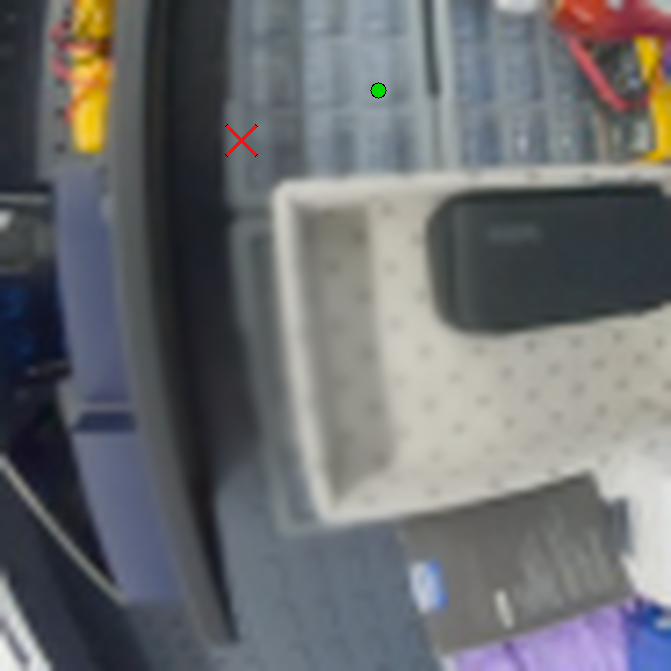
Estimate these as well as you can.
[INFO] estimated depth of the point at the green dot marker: 0.52 m
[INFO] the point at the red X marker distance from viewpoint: 0.50 m
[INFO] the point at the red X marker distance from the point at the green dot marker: 0.13 m
